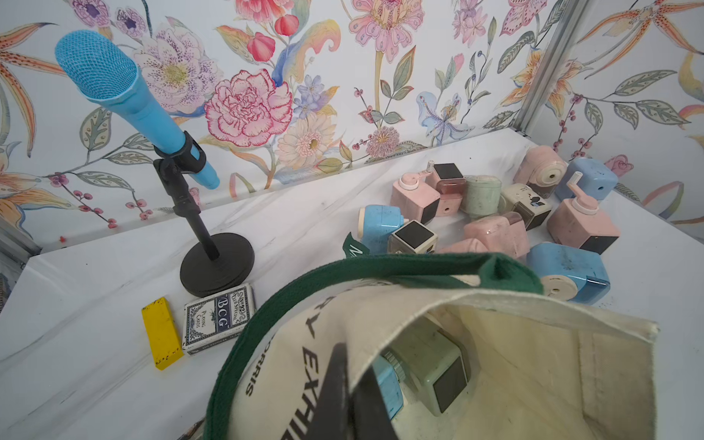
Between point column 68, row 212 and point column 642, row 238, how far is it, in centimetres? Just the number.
103.4

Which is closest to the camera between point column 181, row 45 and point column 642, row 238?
point column 181, row 45

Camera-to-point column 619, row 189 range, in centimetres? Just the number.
60.1

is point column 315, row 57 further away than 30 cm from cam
Yes

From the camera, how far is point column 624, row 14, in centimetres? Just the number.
51.7

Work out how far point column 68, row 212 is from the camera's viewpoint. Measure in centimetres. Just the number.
45.6

